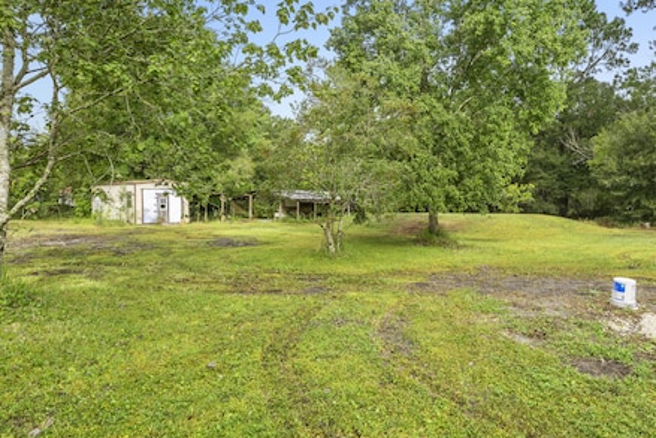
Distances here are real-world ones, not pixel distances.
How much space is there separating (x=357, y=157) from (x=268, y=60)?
575 cm

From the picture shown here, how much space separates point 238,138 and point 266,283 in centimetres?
364

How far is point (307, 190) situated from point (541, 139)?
93.5 feet

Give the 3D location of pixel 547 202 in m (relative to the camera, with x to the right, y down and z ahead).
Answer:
(18.02, -1.39, 30.94)

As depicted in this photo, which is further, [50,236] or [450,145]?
[50,236]

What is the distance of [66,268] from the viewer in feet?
36.3

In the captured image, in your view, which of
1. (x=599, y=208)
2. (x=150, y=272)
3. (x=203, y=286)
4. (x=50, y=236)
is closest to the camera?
(x=203, y=286)

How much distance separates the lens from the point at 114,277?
9833 mm

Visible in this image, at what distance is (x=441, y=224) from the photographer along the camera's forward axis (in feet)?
69.9

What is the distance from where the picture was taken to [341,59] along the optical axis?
1424cm

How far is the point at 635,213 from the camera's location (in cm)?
2228

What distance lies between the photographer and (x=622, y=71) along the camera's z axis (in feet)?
97.7

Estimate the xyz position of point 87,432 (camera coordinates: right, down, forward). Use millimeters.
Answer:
(-1923, 1708, 3518)

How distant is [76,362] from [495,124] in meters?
13.1

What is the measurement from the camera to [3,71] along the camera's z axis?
6446 millimetres

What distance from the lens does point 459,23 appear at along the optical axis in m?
14.0

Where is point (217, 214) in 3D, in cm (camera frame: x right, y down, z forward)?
(-821, -47, 3076)

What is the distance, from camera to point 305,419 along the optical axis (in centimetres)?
361

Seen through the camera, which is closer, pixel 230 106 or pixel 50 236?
pixel 230 106

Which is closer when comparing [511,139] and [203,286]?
[203,286]

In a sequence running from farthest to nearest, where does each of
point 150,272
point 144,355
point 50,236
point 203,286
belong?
point 50,236, point 150,272, point 203,286, point 144,355

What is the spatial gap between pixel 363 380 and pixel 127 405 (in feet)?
7.30

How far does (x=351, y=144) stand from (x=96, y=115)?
21.2 ft
